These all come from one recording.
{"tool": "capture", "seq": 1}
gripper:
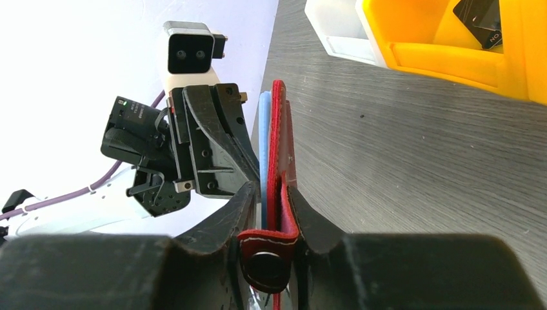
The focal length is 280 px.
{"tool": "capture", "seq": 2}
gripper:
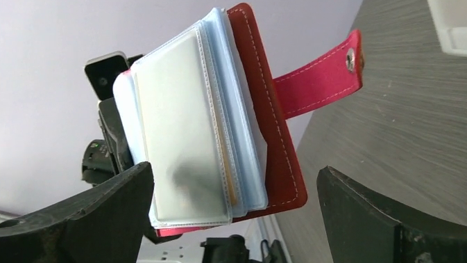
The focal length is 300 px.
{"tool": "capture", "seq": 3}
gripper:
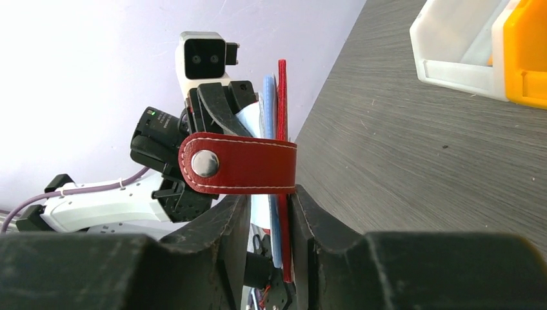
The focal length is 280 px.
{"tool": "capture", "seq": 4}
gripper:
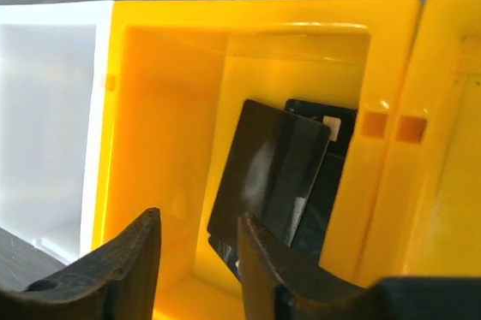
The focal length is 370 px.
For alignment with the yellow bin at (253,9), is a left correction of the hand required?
No

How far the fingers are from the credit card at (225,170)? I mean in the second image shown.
14 millimetres

